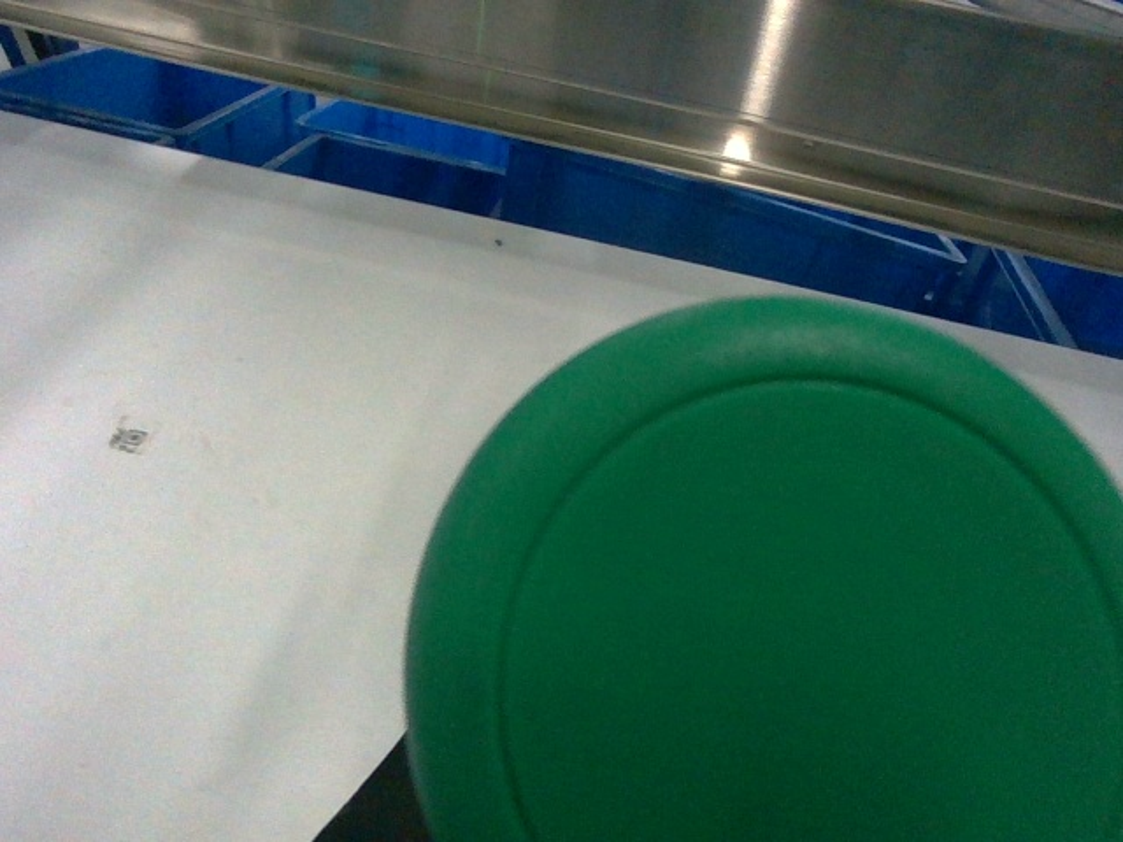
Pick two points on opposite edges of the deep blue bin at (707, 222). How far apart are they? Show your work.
Physical size ≈ 48.3 cm
Opposite edges: (508, 178), (955, 278)
Apparent size = sqrt((955 - 508)^2 + (278 - 178)^2) = 458 px
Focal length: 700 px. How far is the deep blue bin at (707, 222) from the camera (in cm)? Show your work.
Depth = focal length * physical size / apparent size = 700 * 48.3 / 458 = 73.8 cm
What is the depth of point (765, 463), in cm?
6.5
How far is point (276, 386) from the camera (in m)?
0.353
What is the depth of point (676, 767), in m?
0.064
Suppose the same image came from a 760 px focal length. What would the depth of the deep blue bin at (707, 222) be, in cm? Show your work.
Depth = focal length * physical size / apparent size = 760 * 48.3 / 458 = 80.1 cm
